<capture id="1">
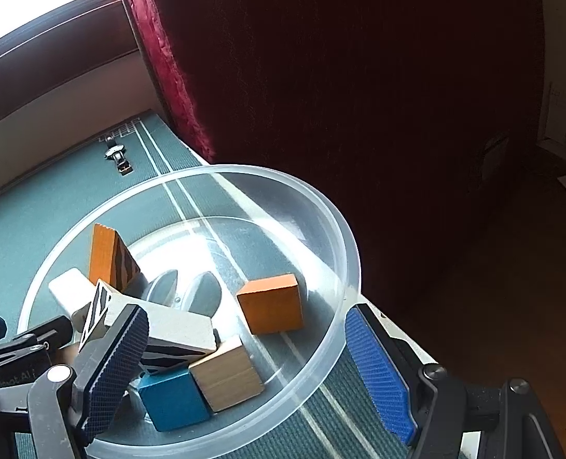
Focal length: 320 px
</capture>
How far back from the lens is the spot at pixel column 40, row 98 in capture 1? By my estimate, the spot at pixel column 40, row 98 in capture 1 is 42.3 centimetres from the camera.
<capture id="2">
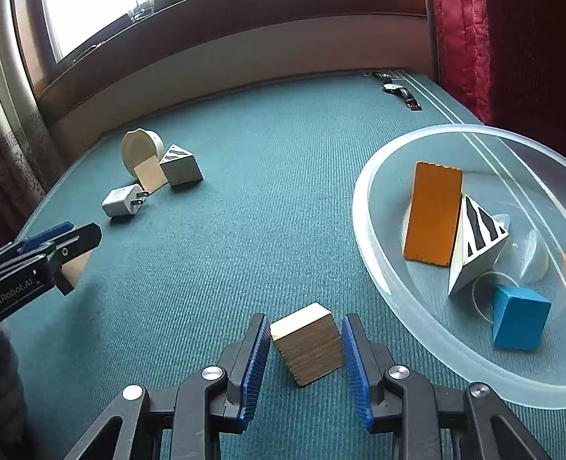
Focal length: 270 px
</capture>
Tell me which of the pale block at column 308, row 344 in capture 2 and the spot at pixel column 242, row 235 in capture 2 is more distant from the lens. Checking the pale block at column 308, row 344 in capture 2 against the spot at pixel column 242, row 235 in capture 2, the farther from the camera turns out to be the spot at pixel column 242, row 235 in capture 2.
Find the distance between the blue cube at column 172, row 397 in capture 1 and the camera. The image puts the blue cube at column 172, row 397 in capture 1 at a depth of 13.6 centimetres.
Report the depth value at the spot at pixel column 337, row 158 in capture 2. The camera is separated from the spot at pixel column 337, row 158 in capture 2 by 24.6 centimetres.
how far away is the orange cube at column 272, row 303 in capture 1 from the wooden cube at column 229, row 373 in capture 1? Straight-line distance, the wooden cube at column 229, row 373 in capture 1 to the orange cube at column 272, row 303 in capture 1: 4.2 centimetres.
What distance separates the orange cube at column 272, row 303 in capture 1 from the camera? The orange cube at column 272, row 303 in capture 1 appears at a camera distance of 15.8 centimetres.
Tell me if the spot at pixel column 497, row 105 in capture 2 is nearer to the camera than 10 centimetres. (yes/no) No
